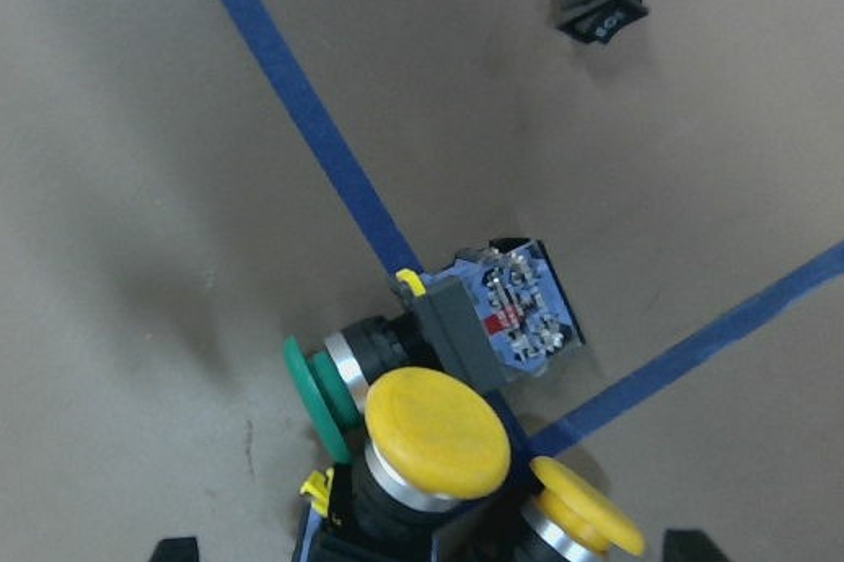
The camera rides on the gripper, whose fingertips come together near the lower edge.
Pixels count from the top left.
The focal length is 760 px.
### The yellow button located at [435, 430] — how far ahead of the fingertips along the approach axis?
That'd be 2.4 cm.

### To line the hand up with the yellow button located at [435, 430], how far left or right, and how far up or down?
About 0.4 cm to the right and 1.8 cm up.

